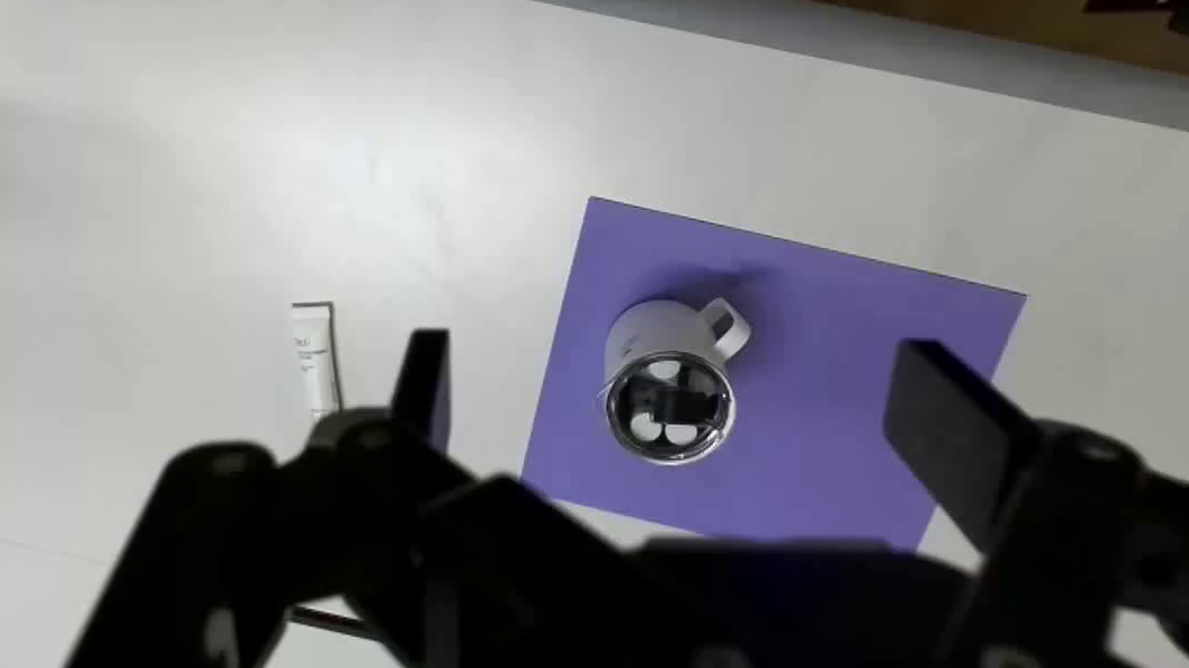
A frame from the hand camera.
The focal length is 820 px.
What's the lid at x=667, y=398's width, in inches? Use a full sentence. From the image, the width of the lid at x=667, y=398 is estimated at 3.3 in.
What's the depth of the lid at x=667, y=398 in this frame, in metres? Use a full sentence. Along the camera's viewing axis, the lid at x=667, y=398 is 0.550 m out.
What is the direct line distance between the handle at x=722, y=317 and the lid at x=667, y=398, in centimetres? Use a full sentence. From the handle at x=722, y=317 to the lid at x=667, y=398 it is 7.4 cm.
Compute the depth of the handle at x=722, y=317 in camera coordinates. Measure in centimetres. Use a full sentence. The depth of the handle at x=722, y=317 is 57.9 cm.
